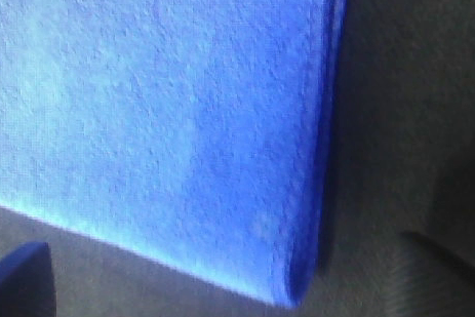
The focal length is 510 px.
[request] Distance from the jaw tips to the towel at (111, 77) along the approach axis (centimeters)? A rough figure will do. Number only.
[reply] 6
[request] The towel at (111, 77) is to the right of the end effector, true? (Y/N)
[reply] N.
